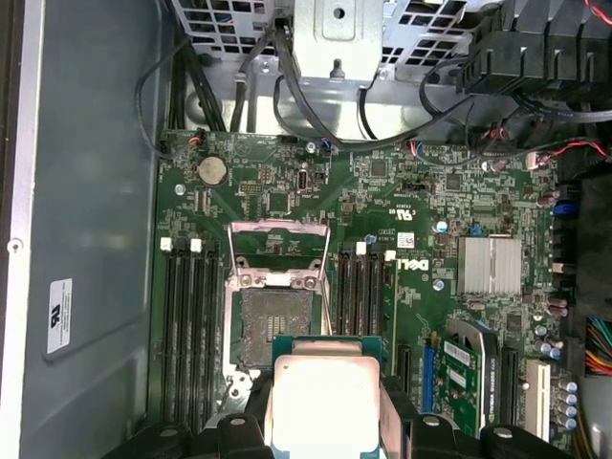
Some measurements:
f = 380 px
Where in the image do you see the green motherboard, and how far from the camera (in centimetres)?
(430, 191), 28.8 cm
From this vantage point, how far off is the spot at pixel (558, 215), in centimetres?
29.2 cm
Where in the image do you see a finned silver heat sink, and how far from the camera (in centimetres)?
(488, 263), 27.9 cm
Find the cpu. Give the pixel, then the depth in centimetres.
(320, 403), 14.8 cm
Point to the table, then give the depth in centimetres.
No table in view, so I can't say.
